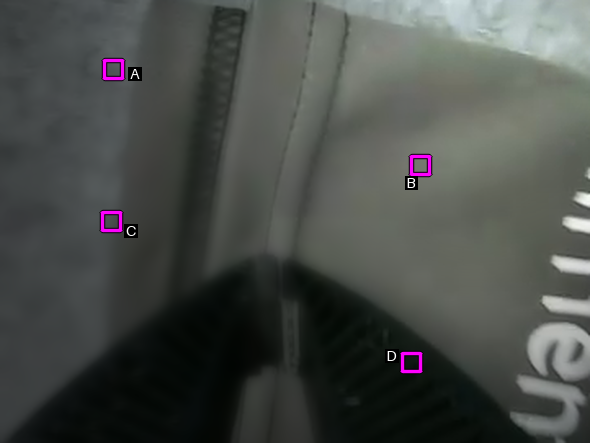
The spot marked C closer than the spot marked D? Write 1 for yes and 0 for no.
0

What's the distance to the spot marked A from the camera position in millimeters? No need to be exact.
146 mm

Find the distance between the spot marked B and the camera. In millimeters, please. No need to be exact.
148 mm

